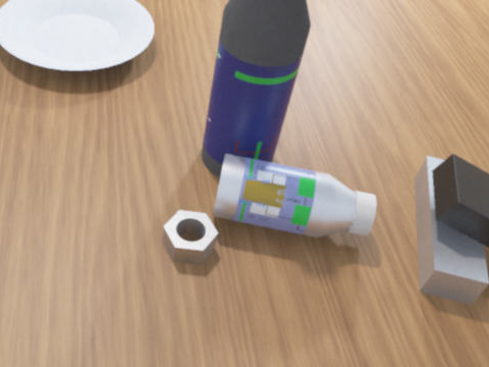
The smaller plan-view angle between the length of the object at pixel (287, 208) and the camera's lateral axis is 7°.
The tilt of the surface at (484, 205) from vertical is 71°.
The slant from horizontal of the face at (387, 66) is 0°.
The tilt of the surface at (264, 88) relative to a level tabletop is 90°.
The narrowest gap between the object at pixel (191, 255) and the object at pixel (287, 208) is 5 millimeters.
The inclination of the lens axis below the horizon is 45°.
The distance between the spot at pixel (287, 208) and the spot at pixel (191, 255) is 72 millimeters.
